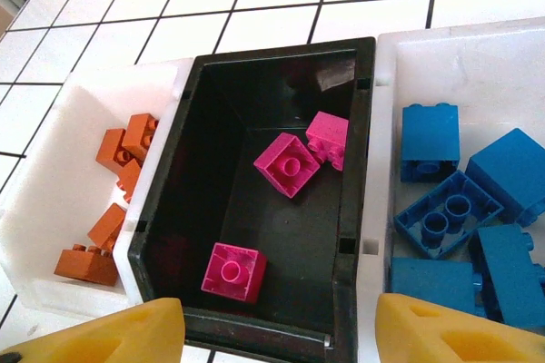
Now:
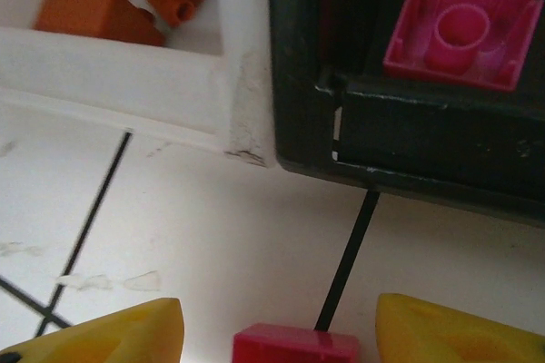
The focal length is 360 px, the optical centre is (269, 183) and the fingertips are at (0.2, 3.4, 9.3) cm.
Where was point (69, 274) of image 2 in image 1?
out of view
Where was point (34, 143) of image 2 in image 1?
[49, 326]
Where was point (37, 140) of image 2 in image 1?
[51, 323]
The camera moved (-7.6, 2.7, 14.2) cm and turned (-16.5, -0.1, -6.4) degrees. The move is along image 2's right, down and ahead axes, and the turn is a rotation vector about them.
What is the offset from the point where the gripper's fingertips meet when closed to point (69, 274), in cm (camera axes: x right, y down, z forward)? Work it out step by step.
Same point in image 1: out of view, so can't triangulate
Estimated depth ≈ 14.2 cm
Right of the camera = (x − centre x) × depth / focal length = (69 − 269) × 14.2 / 360 = -7.9 cm
Down from the camera = (y − centre y) × depth / focal length = (274 − 183) × 14.2 / 360 = 3.6 cm
From the fingertips = (right, down, depth) − fingertips = (-7.9, 3.6, 14.2) − (0.2, 3.4, 9.3) = (-8.1, 0.2, 4.9) cm
Is that point where the fingertips would close? no
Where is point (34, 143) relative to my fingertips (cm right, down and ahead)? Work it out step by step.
Same point in image 1: (49, 326)
Lens distortion: small
Without the rotation = (49, 326) rotated by (16.5, 0.1, 6.4) degrees = (55, 192)
Shift in y = 192 − 143 = 49 px
Pixels from centre = 192 − 183 = 9 px
Depth = (focal length × move down − pixels from centre × move ahead) / shift = (360 × 2.7 − 9 × 14.2) / 49 = (972 − 127.8) / 49 = 844.2 / 49 = 17.2 cm
Right of the camera ≈ -11.4 cm
Down from the camera ≈ -1.9 cm
From the fingertips = (right, down, depth) − fingertips = (-11.4, -1.9, 17.2) − (0.2, 3.4, 9.3) = (-11.6, -5.3, 7.9) cm
Is that point where the fingertips would close? no
